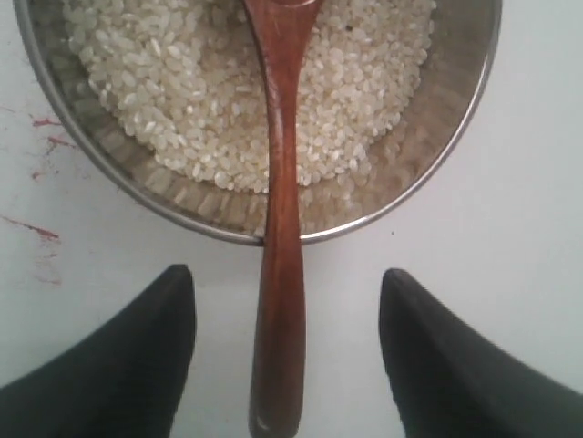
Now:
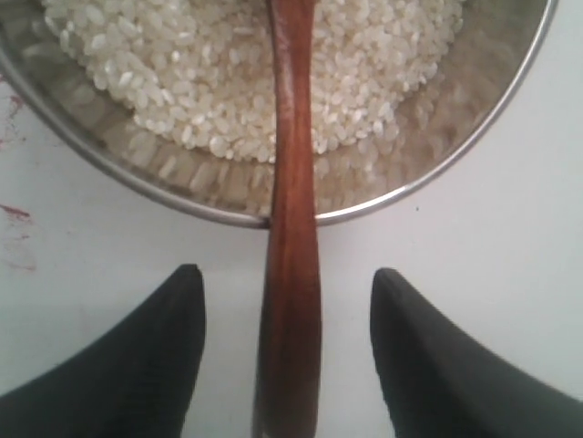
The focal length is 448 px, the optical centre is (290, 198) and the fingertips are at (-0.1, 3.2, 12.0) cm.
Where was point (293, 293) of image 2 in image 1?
[283, 297]
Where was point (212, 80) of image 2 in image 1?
[218, 127]
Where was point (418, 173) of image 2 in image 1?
[386, 201]
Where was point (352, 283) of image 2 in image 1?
[337, 295]
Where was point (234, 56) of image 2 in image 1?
[236, 108]
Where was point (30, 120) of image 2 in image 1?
[64, 157]
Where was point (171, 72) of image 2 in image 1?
[186, 121]
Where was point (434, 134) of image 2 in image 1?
[402, 168]
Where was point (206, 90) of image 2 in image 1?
[213, 135]
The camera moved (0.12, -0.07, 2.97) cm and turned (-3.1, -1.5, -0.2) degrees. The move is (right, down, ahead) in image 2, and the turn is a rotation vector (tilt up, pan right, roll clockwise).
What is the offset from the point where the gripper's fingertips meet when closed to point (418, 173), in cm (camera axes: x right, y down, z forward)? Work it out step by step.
Match in image 1: (386, 201)
Lens distortion: small
With the camera's turn undone = (386, 201) rotated by (3.1, 1.5, 0.2) degrees = (398, 177)
Disparity in x = 398 - 418 = -20 px
Pixels from centre = 398 - 290 = 108 px
Depth = (focal length * move right - pixels from centre * move ahead) / disparity = (448 * 0.12 - 108 * 2.97) / (-20) = (53.76 - 320.76) / (-20) = -267 / (-20) = 13.3 cm
Right of the camera = (x - centre x) * depth / focal length = (418 - 290) * 13.3 / 448 = 3.8 cm
Down from the camera = (y - centre y) * depth / focal length = (173 - 198) * 13.3 / 448 = -0.7 cm
Offset = (right, down, depth) - fingertips = (3.8, -0.7, 13.3) - (-0.1, 3.2, 12.0) = (3.9, -3.9, 1.3) cm
Between the fingers? no
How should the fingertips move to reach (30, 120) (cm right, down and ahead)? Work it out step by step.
Match in image 1: (64, 157)
Lens distortion: small
With the camera's turn undone = (64, 157) rotated by (3.1, 1.5, 0.2) degrees = (77, 132)
Disparity in x = 77 - 30 = 47 px
Pixels from centre = 77 - 290 = -213 px
Depth = (focal length * move right - pixels from centre * move ahead) / disparity = (448 * 0.12 - (-213) * 2.97) / 47 = (53.76 - (-632.61)) / 47 = 686.37 / 47 = 14.6 cm
Right of the camera = (x - centre x) * depth / focal length = (30 - 290) * 14.6 / 448 = -8.5 cm
Down from the camera = (y - centre y) * depth / focal length = (120 - 198) * 14.6 / 448 = -2.5 cm
Offset = (right, down, depth) - fingertips = (-8.5, -2.5, 14.6) - (-0.1, 3.2, 12.0) = (-8.4, -5.7, 2.6) cm
Between the fingers? no
